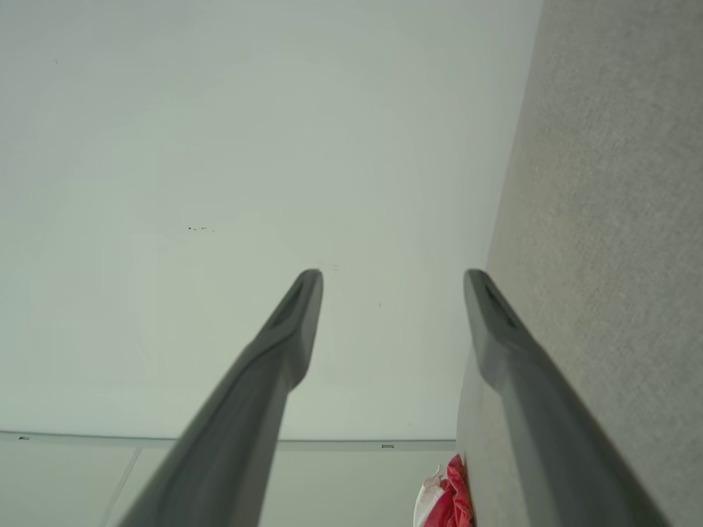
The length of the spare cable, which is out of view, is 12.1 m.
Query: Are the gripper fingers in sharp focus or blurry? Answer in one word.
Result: Blurry
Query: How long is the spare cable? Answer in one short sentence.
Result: The spare cable is 12.1 m long.
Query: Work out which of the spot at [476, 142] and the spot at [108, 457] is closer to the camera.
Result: spot at [476, 142]
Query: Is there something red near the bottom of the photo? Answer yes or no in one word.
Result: Yes
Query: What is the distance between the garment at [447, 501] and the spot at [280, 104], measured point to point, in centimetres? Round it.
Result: 68
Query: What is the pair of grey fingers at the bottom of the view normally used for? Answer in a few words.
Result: Gripping and picking up objects
